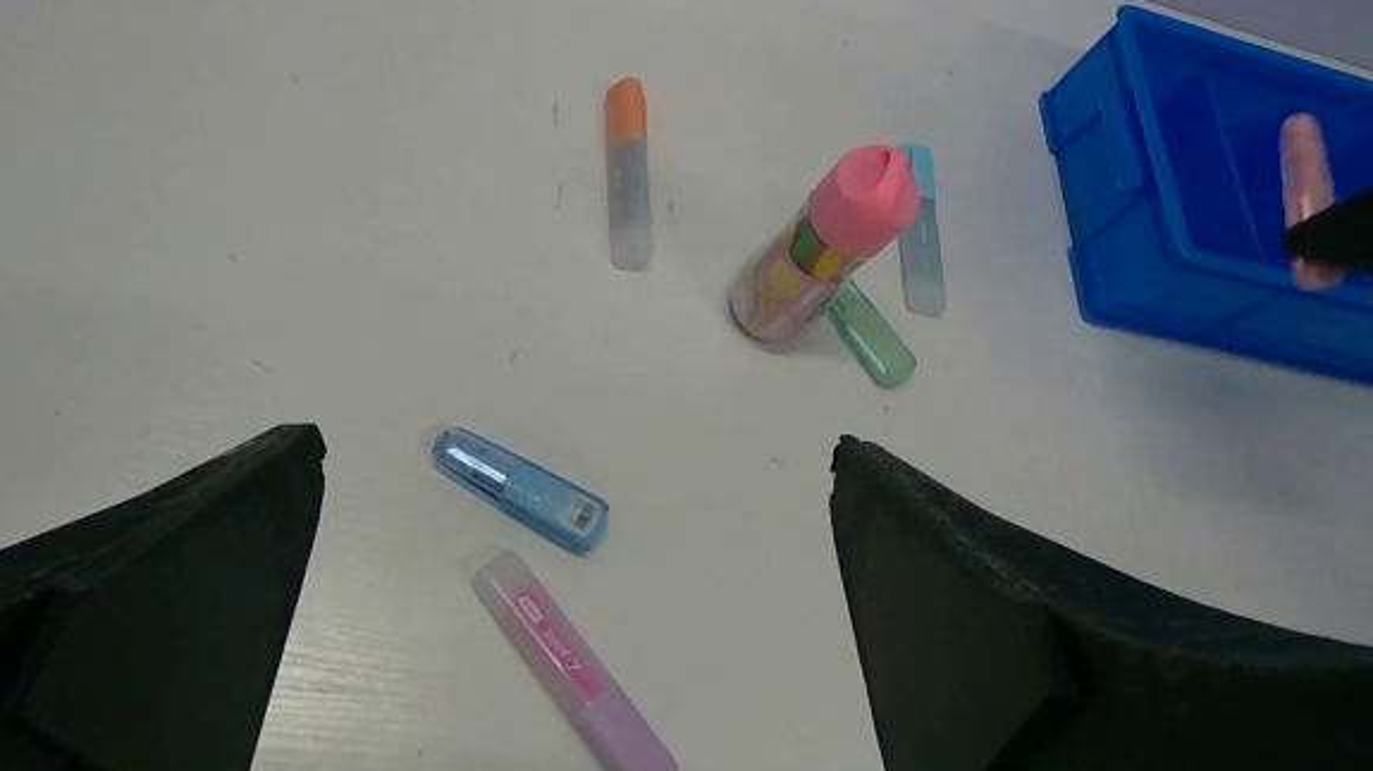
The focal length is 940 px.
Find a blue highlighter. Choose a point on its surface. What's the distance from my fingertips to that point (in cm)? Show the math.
Where the fingertips would meet: at (570, 452), depth ≈ 14.9 cm
Blue highlighter: at (548, 504), depth ≈ 41.9 cm
Forward = object depth - fingertip depth = 41.9 - 14.9 = 27.0 cm
Right of the fingertips ≈ -2.1 cm
Down from the fingertips ≈ 5.3 cm
Distance = √(forward² + right² + down²) = √(27.0² + (-2.1)² + 5.3²) = 27.6 cm
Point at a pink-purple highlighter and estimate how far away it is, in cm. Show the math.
Position in the image: (505, 583)
Edges: (552, 694), (598, 660)
Apparent size = √((598 - 552)² + (694 - 660)²) = 57 px
True size ≈ 2.3 cm
Distance from the camera = focal length × true size / apparent size = 940 × 2.3 / 57 = 37.9 cm
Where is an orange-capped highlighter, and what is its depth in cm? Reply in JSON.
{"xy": [626, 101], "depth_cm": 53.0}
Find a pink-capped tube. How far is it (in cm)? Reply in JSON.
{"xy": [1307, 170], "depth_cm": 48.5}
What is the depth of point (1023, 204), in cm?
61.1
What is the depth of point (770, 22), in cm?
61.9
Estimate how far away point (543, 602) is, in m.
0.400
